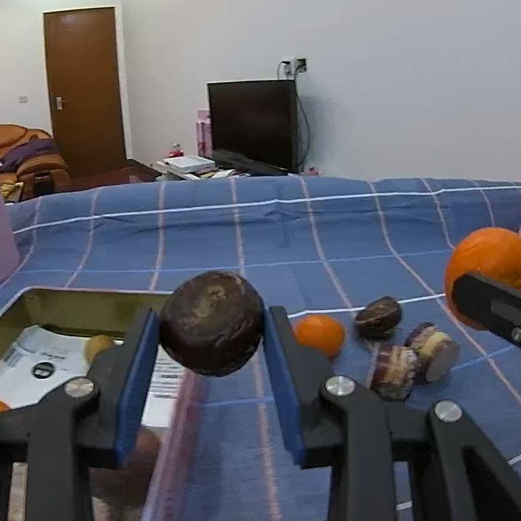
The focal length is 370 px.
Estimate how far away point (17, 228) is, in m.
0.46
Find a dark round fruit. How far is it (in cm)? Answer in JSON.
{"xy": [212, 322], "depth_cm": 11.6}
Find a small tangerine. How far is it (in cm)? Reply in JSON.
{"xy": [319, 335], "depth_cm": 23.3}
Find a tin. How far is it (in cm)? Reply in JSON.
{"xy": [53, 300], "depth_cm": 27.0}
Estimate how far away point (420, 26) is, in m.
1.01
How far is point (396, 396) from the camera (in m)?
0.19
